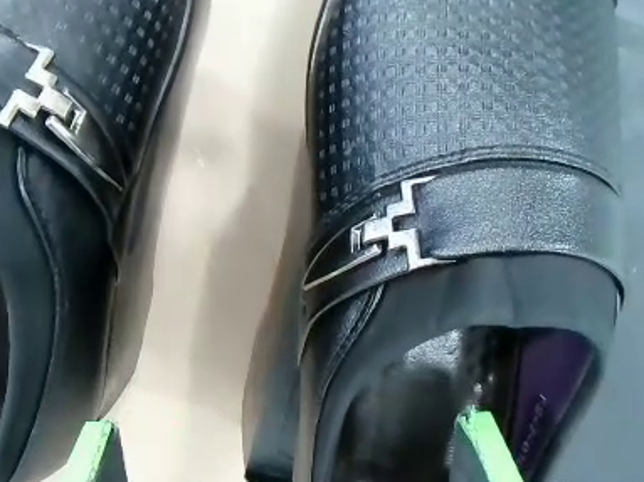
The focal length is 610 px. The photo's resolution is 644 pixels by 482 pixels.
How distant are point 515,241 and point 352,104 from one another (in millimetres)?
62

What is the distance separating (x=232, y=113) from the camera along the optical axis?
0.299 metres

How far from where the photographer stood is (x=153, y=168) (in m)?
0.216

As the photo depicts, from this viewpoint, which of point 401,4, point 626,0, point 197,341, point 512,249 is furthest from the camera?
point 197,341

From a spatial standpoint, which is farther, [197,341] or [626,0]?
[197,341]

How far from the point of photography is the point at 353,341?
143mm

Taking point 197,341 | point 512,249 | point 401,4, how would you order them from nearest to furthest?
point 512,249 < point 401,4 < point 197,341

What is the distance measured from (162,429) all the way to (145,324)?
5.5 cm

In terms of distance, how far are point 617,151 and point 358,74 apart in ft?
0.244

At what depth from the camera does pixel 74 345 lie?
160mm

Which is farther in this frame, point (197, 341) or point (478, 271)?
point (197, 341)

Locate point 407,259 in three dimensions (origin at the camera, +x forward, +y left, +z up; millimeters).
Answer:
(137, -19, -4)

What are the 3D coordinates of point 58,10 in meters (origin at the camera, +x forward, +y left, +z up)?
(0.140, 0.067, 0.060)

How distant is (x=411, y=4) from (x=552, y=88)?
0.147ft

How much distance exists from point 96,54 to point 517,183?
11.1 cm

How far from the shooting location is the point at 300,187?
299 millimetres

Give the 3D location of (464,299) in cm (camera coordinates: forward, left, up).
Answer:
(12.7, -3.0, -1.2)

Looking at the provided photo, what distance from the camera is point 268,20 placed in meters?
0.302

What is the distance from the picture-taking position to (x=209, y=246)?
0.296m

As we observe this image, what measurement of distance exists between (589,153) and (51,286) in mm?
139

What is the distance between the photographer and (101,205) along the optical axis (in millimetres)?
152

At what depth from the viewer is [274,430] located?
233 millimetres

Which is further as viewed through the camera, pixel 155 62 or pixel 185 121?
pixel 185 121
